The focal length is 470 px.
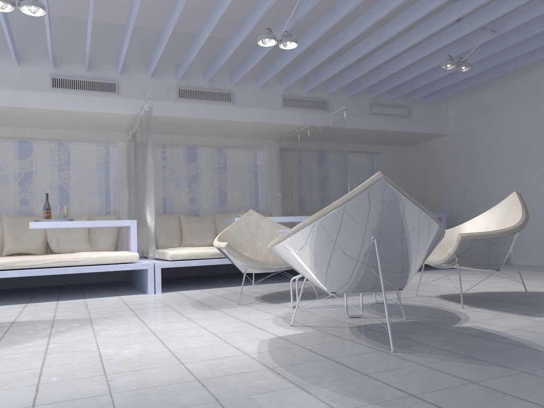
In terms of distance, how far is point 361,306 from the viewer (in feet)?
9.14

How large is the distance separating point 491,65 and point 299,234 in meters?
4.73

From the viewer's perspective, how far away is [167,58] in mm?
5740

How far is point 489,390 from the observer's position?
1.44m

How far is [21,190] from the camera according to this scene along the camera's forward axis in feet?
19.9

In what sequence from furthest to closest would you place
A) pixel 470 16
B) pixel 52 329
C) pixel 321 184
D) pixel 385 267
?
pixel 321 184, pixel 470 16, pixel 52 329, pixel 385 267

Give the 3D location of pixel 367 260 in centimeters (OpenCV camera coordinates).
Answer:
(44, 26, 217)

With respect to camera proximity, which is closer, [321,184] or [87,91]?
[87,91]

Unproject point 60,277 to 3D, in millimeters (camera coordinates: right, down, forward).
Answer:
(-2686, 936, 5992)

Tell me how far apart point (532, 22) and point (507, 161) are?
2.15 metres

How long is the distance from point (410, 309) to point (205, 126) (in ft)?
13.3

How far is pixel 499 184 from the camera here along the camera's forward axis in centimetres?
658

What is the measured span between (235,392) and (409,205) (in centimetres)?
109

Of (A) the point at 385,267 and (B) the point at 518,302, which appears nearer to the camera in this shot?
(A) the point at 385,267

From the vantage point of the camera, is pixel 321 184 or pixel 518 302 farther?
pixel 321 184

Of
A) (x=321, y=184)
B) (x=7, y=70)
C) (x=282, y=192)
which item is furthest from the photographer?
(x=282, y=192)

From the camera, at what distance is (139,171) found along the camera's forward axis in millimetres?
5361

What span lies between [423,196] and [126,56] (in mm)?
5193

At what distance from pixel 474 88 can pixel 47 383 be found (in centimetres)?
692

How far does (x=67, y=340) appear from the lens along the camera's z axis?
8.04 feet

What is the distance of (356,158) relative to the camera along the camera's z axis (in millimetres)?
8130

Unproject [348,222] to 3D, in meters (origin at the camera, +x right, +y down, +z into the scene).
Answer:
(0.34, 0.08, 2.08)

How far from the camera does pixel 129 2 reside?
200 inches
